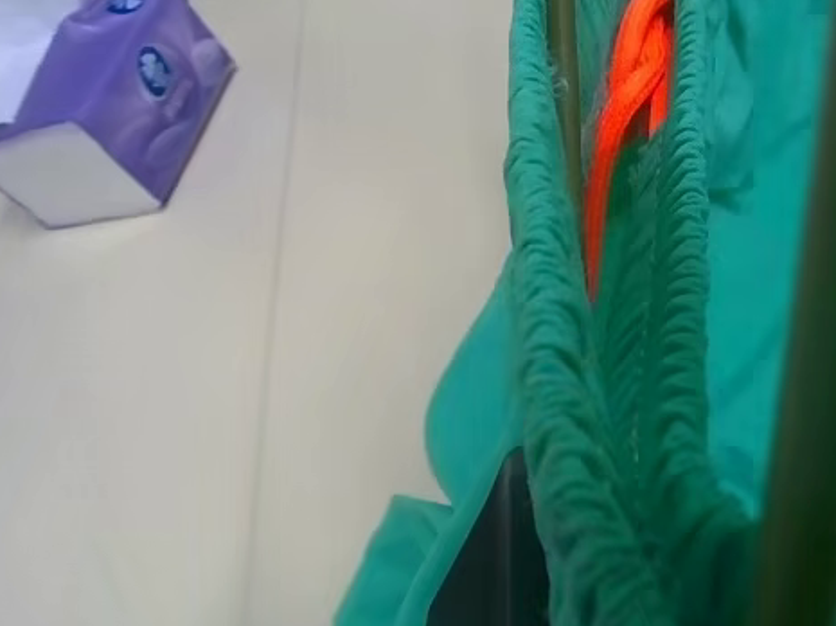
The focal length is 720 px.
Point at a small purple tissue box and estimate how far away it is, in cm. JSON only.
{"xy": [130, 81], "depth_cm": 36.6}
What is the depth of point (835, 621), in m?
0.062
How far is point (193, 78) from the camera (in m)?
0.402
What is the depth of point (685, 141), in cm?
10.1
